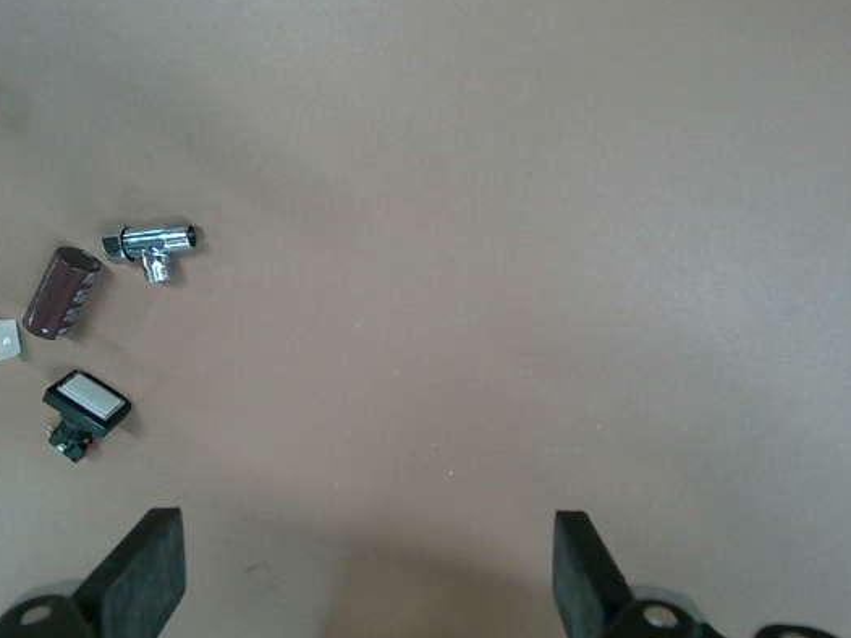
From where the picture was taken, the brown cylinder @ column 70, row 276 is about 0.422 meters away.
